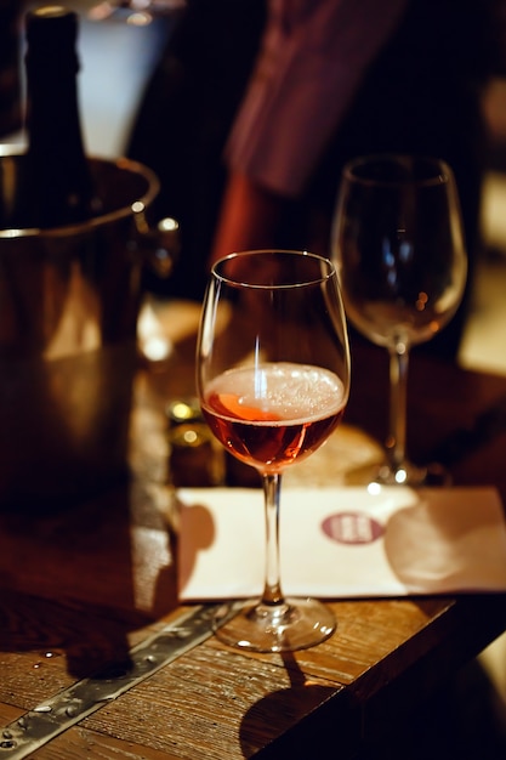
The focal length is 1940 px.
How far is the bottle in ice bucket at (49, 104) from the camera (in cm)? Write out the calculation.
Opposite edges: (52, 7), (52, 227)
Actual size ~ 15.1 cm
Size in the image = 227 - 7 = 220 px
Depth = focal length * actual size / size in the image = 1940 * 15.1 / 220 = 133.2 cm
